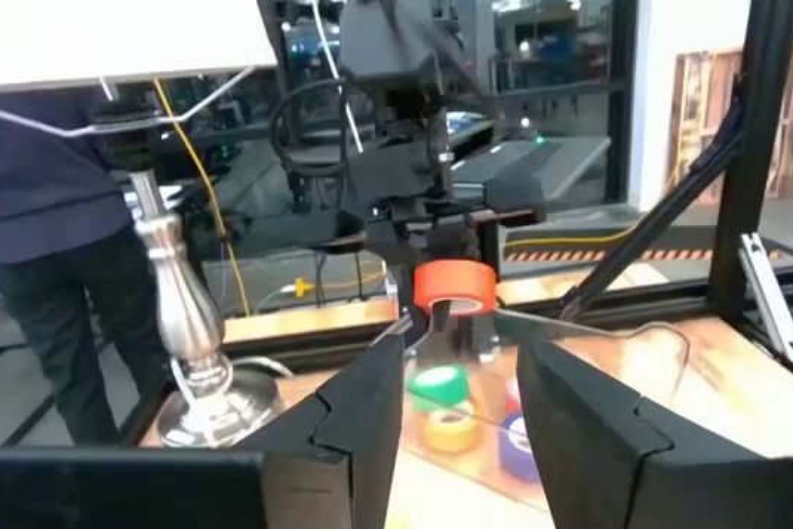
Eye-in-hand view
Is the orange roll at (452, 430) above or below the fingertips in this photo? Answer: below
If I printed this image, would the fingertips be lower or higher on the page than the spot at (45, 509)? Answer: higher
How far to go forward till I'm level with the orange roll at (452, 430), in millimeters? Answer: 281
